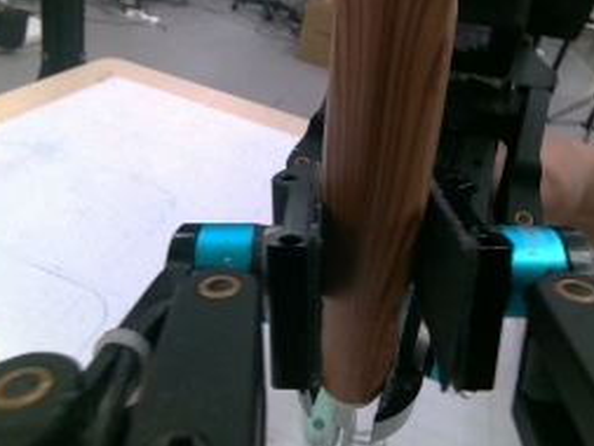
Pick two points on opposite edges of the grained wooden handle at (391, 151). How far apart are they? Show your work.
Actual size ≈ 1.8 cm
Opposite edges: (325, 145), (432, 155)
Size in pixels = √((432 − 325)² + (155 − 145)²) = 107 px
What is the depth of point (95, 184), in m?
0.44
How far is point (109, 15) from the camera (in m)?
2.92
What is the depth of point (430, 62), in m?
0.08
